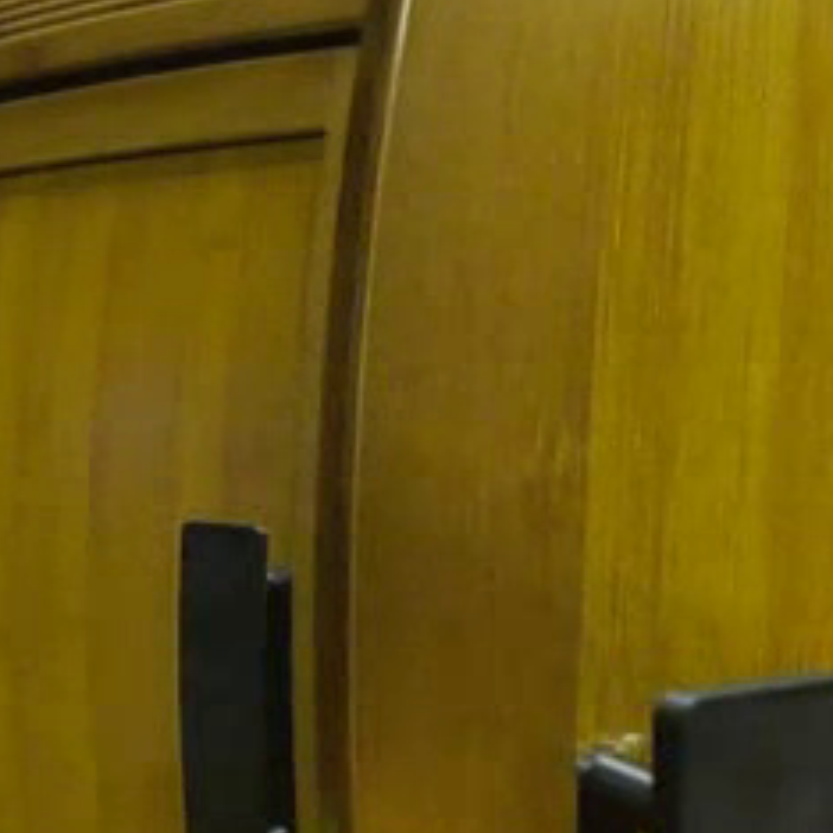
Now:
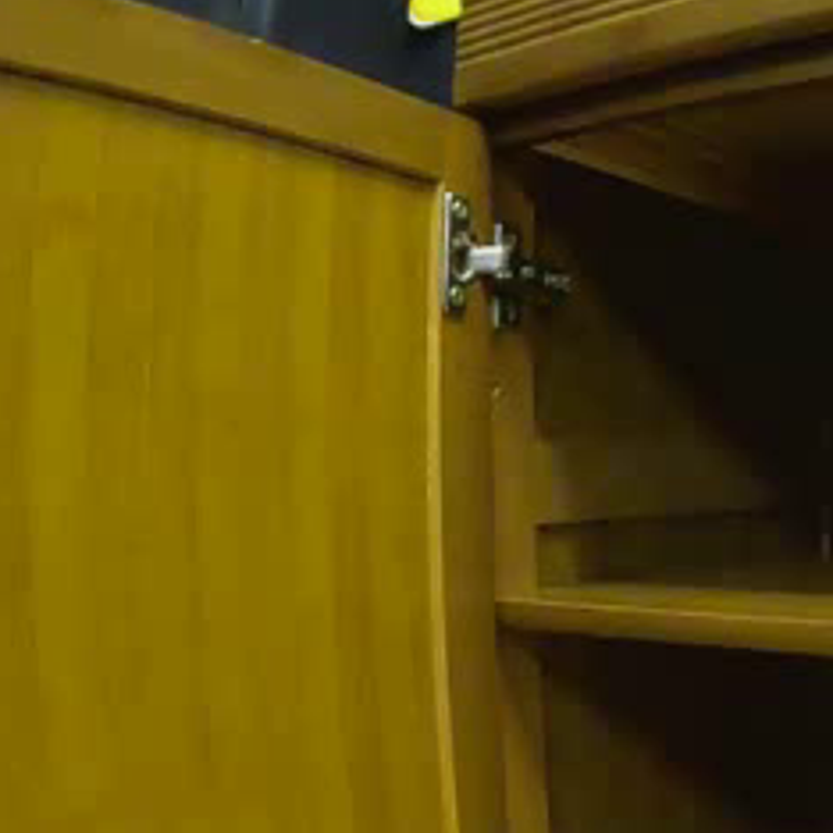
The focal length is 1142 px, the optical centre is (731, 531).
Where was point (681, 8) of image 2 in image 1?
[77, 31]
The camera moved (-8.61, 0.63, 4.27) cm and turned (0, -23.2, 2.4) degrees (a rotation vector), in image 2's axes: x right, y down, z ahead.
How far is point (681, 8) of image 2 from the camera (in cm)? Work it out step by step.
In image 1: (77, 31)
Lens distortion: too large to triangulate
Estimated depth ≈ 38.7 cm
